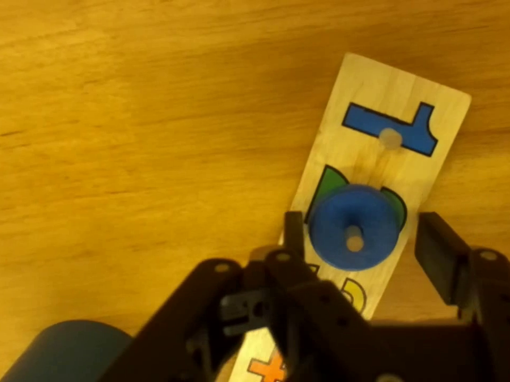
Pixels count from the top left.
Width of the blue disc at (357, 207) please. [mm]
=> 37
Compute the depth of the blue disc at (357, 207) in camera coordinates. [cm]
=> 16.2
